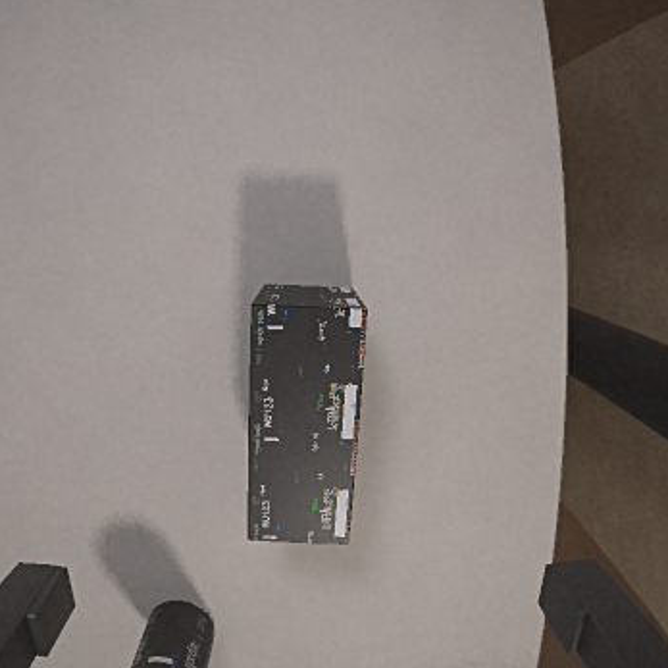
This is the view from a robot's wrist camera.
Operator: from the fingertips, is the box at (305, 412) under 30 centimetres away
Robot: Yes
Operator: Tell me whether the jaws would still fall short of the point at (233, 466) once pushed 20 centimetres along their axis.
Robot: Yes
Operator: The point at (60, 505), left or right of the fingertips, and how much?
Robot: The left/right gap between the gripper fingers and the point at (60, 505) measures 18.0 centimetres left.
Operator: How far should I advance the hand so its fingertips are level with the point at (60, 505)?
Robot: The fingertips would draw even with the point at (60, 505) after a forward move of 27.6 centimetres.
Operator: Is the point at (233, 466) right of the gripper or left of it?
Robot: With the gripper as reference, the point at (233, 466) sits to the left.
